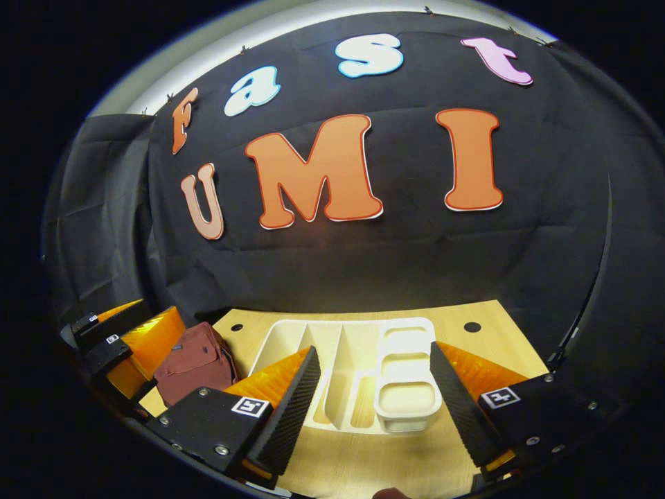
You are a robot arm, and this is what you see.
Looking at the wooden desk seen at (509, 346) and the point at (443, 366), the camera sits closer to the point at (443, 366).
The range from the camera to the point at (449, 297) is 586 mm.
The distance from the camera to the point at (431, 428) is 244 mm.
Relative to the camera, the point at (242, 244) sits at a depth of 664 mm.
The point at (460, 306) appears at a camera distance of 604 mm.
distance from the wooden desk seen at (509, 346) to the point at (206, 350) is roughly 792 mm
